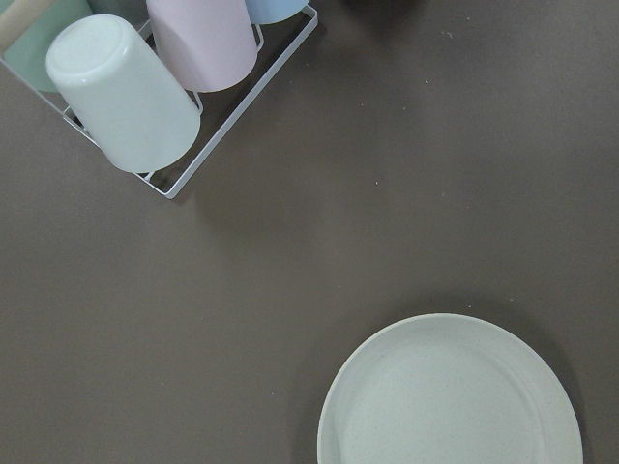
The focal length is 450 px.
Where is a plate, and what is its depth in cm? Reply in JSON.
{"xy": [451, 396], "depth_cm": 36.7}
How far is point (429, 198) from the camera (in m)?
0.403
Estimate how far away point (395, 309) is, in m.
0.386
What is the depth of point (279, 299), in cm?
39.1
